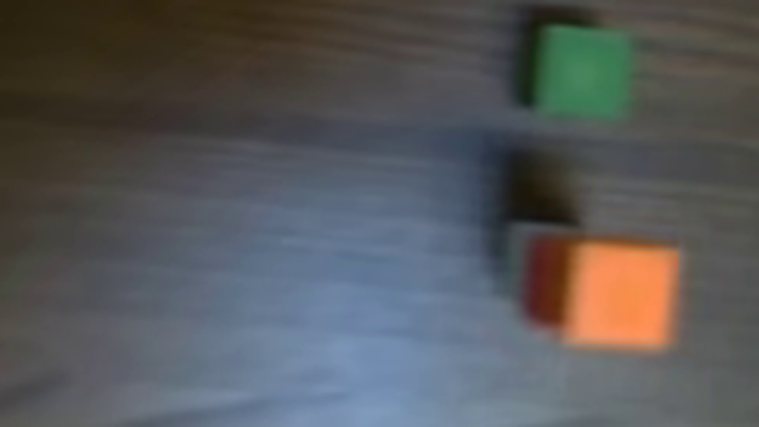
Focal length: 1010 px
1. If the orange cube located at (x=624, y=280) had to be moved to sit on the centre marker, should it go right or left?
Left
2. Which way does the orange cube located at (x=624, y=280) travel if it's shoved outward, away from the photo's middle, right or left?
Right
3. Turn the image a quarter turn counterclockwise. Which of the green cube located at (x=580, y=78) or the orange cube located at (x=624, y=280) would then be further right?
The orange cube
